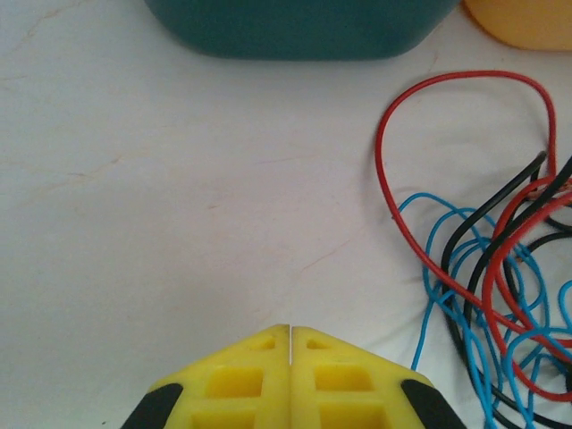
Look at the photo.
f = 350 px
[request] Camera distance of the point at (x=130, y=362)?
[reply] about 12.3 centimeters
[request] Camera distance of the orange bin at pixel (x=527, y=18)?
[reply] about 17.4 centimeters
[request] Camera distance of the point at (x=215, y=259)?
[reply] about 13.7 centimeters
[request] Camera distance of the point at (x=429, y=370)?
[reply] about 14.5 centimeters
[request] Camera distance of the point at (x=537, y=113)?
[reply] about 19.1 centimeters
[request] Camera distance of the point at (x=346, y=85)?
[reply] about 16.9 centimeters
